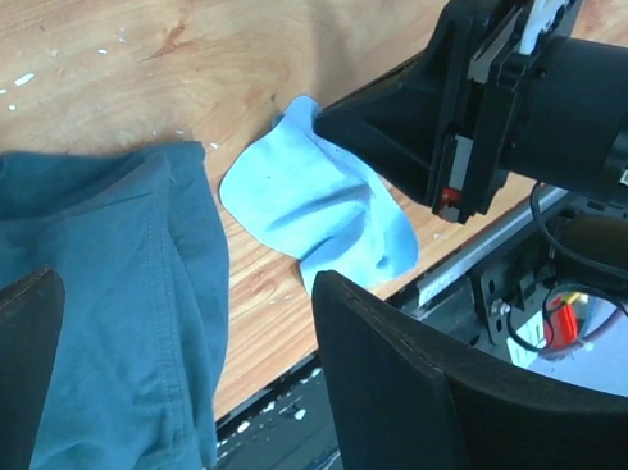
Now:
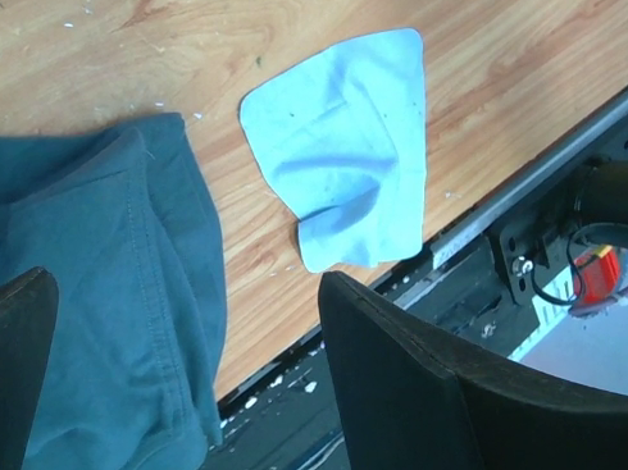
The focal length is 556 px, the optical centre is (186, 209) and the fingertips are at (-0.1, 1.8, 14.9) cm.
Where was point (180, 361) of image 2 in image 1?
[184, 381]
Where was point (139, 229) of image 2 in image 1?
[156, 251]
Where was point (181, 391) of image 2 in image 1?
[183, 411]
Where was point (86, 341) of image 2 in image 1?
[97, 356]
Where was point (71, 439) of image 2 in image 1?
[74, 454]
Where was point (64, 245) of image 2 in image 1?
[89, 261]
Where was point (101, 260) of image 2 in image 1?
[121, 278]
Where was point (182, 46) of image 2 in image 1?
[205, 79]
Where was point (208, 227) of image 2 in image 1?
[217, 252]
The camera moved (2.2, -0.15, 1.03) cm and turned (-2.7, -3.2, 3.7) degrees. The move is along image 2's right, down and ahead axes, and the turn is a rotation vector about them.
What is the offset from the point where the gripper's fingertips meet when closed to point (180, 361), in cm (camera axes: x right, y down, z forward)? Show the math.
Same point in image 1: (184, 381)
Lens distortion: small
Without the rotation = (184, 381) rotated by (2.7, 3.2, -3.7) degrees = (225, 352)
Disparity in x = 225 − 180 = 45 px
Pixels from centre = 225 − 186 = 39 px
Depth = (focal length × move right − pixels from centre × move ahead) / disparity = (556 × 2.2 − 39 × 1.03) / 45 = (1223.2 − 40.17) / 45 = 1183.03 / 45 = 26.3 cm
Right of the camera = (x − centre x) × depth / focal length = (180 − 186) × 26.3 / 556 = -0.3 cm
Down from the camera = (y − centre y) × depth / focal length = (361 − 209) × 26.3 / 556 = 7.2 cm
From the fingertips = (right, down, depth) − fingertips = (-0.3, 7.2, 26.3) − (-0.1, 1.8, 14.9) = (-0.2, 5.4, 11.4) cm
Would closing now pinch that exact spot? no
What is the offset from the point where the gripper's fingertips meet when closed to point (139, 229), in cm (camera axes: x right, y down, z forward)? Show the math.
Same point in image 1: (156, 251)
Lens distortion: small
Without the rotation = (156, 251) rotated by (2.7, 3.2, -3.7) degrees = (189, 226)
Disparity in x = 189 − 139 = 50 px
Pixels from centre = 189 − 186 = 3 px
Depth = (focal length × move right − pixels from centre × move ahead) / disparity = (556 × 2.2 − 3 × 1.03) / 50 = (1223.2 − 3.09) / 50 = 1220.11 / 50 = 24.4 cm
Right of the camera = (x − centre x) × depth / focal length = (139 − 186) × 24.4 / 556 = -2.1 cm
Down from the camera = (y − centre y) × depth / focal length = (229 − 209) × 24.4 / 556 = 0.9 cm
From the fingertips = (right, down, depth) − fingertips = (-2.1, 0.9, 24.4) − (-0.1, 1.8, 14.9) = (-2.0, -0.9, 9.5) cm
Would closing now pinch that exact spot? no
